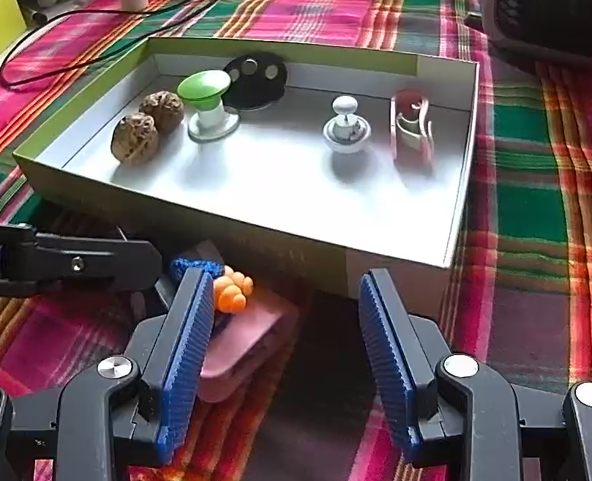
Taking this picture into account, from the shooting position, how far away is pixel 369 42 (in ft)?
1.07

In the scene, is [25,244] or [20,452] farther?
[25,244]

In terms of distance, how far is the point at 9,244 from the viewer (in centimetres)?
9.7

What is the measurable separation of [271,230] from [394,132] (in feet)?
0.32

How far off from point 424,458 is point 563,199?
184mm

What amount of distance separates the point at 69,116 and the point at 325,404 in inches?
9.07

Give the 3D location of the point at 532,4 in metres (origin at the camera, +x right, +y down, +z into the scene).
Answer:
(0.170, -0.158, 0.253)

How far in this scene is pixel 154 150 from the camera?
255mm

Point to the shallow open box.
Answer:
[462,181]

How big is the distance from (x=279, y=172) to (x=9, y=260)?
16.2cm

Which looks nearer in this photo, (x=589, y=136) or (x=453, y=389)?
(x=453, y=389)

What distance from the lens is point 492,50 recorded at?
0.981ft

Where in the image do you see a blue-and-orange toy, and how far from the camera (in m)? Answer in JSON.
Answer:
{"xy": [229, 285], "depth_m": 0.156}

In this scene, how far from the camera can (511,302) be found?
17.6 centimetres

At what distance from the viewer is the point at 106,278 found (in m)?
0.15

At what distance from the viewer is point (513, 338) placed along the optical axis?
16.5 cm

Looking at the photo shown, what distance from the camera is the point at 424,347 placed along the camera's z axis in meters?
0.09

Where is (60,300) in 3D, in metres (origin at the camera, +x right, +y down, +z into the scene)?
(-0.116, 0.034, 0.202)
